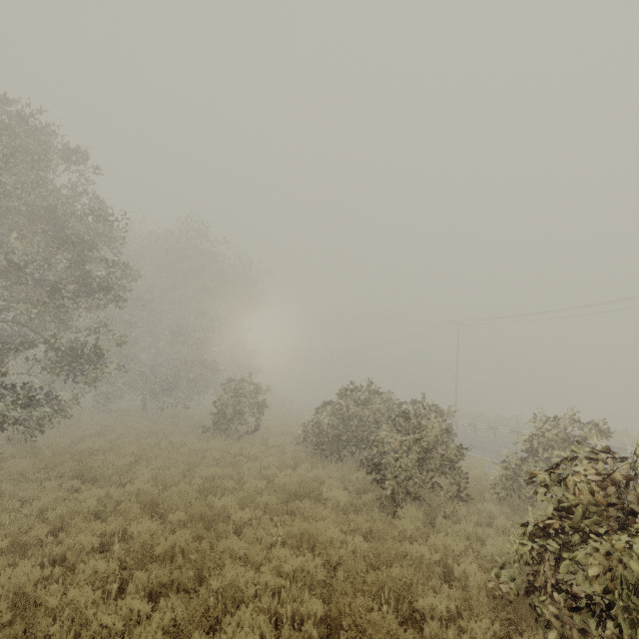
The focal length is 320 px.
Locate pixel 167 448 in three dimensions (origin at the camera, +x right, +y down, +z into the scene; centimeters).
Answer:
(-627, 532, 1316)

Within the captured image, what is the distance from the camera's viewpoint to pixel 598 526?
3537mm

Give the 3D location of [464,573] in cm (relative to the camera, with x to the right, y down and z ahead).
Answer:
(273, 478, 601)

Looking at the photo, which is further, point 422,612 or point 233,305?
point 233,305

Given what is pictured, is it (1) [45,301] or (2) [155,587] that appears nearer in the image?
(2) [155,587]

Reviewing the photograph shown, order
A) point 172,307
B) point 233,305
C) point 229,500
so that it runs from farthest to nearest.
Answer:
1. point 233,305
2. point 172,307
3. point 229,500

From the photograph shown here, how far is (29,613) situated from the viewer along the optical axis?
13.4 feet

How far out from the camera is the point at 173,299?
31000 mm

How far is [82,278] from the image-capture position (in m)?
10.1

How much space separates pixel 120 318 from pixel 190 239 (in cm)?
851

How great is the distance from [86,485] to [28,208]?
28.8 feet

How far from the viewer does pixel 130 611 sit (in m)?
4.21

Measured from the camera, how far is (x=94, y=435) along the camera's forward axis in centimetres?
1490

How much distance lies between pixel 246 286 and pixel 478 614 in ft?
113

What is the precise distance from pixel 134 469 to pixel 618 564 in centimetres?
1208

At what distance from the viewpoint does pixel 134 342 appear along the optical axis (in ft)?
83.1

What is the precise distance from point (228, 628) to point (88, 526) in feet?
14.6

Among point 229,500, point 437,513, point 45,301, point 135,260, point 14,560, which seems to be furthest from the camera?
point 135,260

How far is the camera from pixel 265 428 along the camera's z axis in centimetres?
2228

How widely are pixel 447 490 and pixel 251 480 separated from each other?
5.61 meters

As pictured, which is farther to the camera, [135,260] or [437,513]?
[135,260]

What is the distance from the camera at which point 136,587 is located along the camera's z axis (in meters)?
4.74

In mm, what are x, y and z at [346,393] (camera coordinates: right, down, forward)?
(1170, 3170, 13617)
